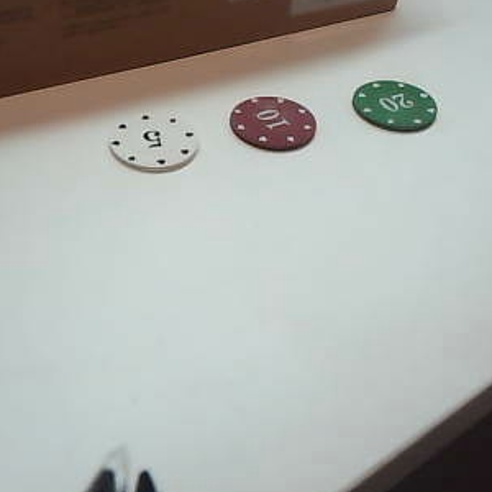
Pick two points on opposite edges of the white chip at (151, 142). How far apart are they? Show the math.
True size ~ 3.8 cm
Edges: (109, 142), (197, 142)
Size in pixels = 197 - 109 = 88 px
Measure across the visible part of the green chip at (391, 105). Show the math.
True size ~ 3.8 cm
Edges: (353, 105), (435, 105)
Size in pixels = 435 - 353 = 82 px
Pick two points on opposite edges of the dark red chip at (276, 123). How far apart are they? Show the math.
True size ~ 3.8 cm
Edges: (230, 123), (315, 123)
Size in pixels = 315 - 230 = 85 px
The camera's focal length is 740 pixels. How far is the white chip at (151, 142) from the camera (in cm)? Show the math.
Depth = focal length * true size / size in pixels = 740 * 3.8 / 88 = 32.0 cm
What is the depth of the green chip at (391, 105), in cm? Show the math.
Depth = focal length * true size / size in pixels = 740 * 3.8 / 82 = 34.3 cm
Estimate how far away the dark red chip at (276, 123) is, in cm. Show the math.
Depth = focal length * true size / size in pixels = 740 * 3.8 / 85 = 33.1 cm
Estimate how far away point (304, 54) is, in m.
0.38
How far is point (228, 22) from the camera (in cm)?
37.1
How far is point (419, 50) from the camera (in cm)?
38.8
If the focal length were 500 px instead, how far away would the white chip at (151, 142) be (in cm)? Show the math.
Depth = focal length * true size / size in pixels = 500 * 3.8 / 88 = 21.6 cm
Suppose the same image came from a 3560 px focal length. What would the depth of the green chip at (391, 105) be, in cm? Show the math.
Depth = focal length * true size / size in pixels = 3560 * 3.8 / 82 = 165.0 cm
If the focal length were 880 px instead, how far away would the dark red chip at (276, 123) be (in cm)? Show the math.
Depth = focal length * true size / size in pixels = 880 * 3.8 / 85 = 39.3 cm
